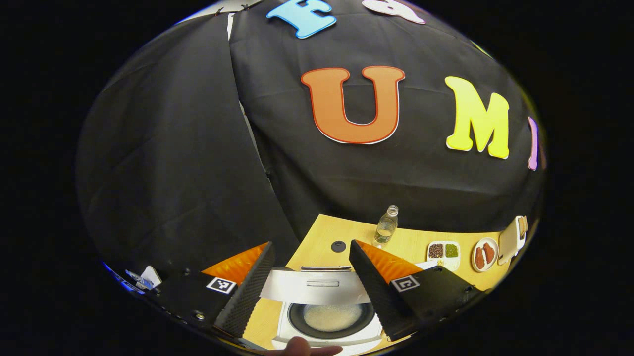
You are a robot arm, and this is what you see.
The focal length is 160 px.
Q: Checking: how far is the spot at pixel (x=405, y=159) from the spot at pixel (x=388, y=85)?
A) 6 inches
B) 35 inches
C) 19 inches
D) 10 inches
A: D)
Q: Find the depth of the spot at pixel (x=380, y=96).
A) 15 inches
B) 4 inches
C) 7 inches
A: A)
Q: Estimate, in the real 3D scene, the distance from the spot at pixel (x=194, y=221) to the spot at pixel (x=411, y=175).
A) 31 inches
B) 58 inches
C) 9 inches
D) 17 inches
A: A)
